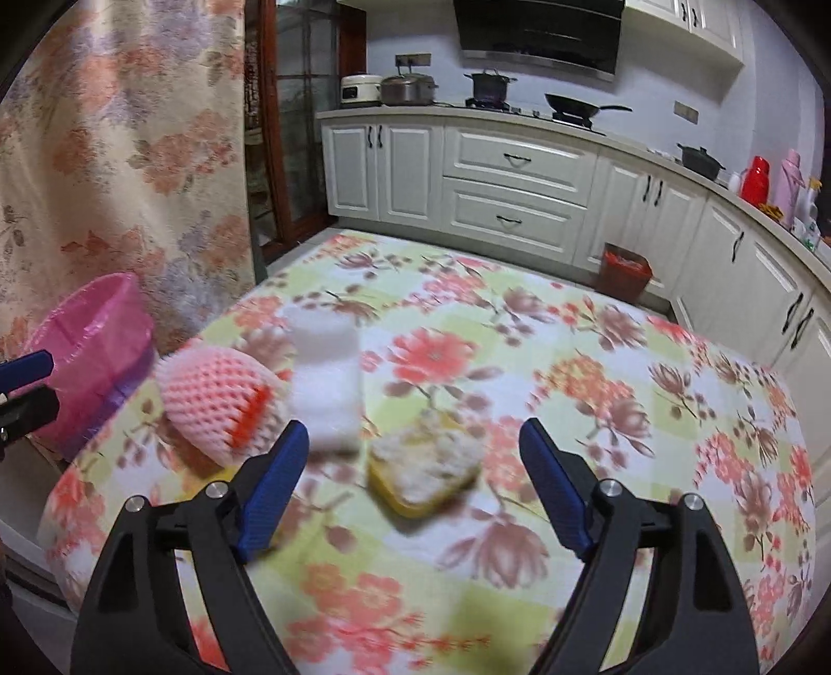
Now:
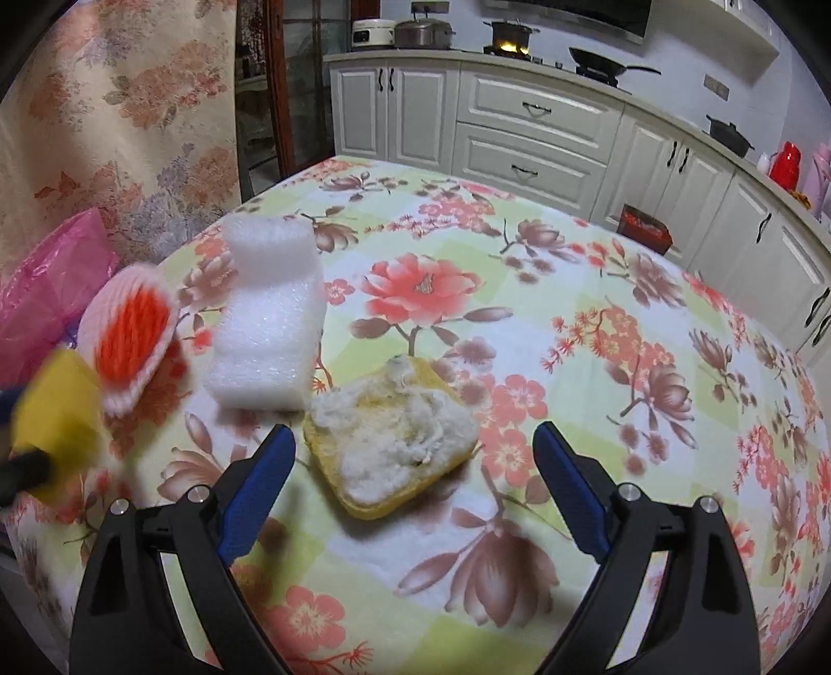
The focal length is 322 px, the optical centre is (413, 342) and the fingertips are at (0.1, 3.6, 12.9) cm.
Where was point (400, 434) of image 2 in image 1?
[433, 459]
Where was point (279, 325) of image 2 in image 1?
[336, 390]
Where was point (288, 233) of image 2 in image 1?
[337, 323]
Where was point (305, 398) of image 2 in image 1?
[359, 442]
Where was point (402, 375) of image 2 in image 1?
[431, 421]
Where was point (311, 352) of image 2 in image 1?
[359, 409]
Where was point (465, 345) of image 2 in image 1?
[469, 398]
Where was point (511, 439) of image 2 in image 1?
[506, 460]
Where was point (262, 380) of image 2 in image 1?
[328, 431]
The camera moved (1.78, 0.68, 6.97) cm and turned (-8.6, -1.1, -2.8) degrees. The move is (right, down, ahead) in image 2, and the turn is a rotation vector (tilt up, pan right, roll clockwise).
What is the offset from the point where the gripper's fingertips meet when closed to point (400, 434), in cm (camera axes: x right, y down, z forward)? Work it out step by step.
Match in image 1: (433, 459)
Lens distortion: small
With the camera's turn undone = (433, 459) rotated by (8.6, 1.1, 2.8) degrees = (434, 408)
Shift in x = 434 - 400 = 34 px
Pixels from centre = 434 - 413 = 21 px
Depth = (focal length * move right - pixels from centre * move ahead) / shift = (322 * 1.78 - 21 * 6.97) / 34 = (573.16 - 146.37) / 34 = 426.79 / 34 = 12.6 cm
Right of the camera = (x - centre x) * depth / focal length = (400 - 413) * 12.6 / 322 = -0.5 cm
Down from the camera = (y - centre y) * depth / focal length = (434 - 342) * 12.6 / 322 = 3.6 cm
From the fingertips = (right, down, depth) - fingertips = (-0.5, 3.6, 12.6) - (0.1, 3.6, 12.9) = (-0.6, 0.0, -0.3) cm
If I closed now, would that point be between the fingertips? yes
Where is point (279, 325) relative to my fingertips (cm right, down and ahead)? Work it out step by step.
Match in image 1: (336, 390)
Lens distortion: too large to triangulate
Estimated depth ≈ 14.6 cm
Right of the camera ≈ -6.5 cm
Down from the camera ≈ -0.8 cm
From the fingertips = (right, down, depth) - fingertips = (-6.5, -0.8, 14.6) - (0.1, 3.6, 12.9) = (-6.6, -4.4, 1.7) cm
If I closed now, would that point be between the fingertips? no
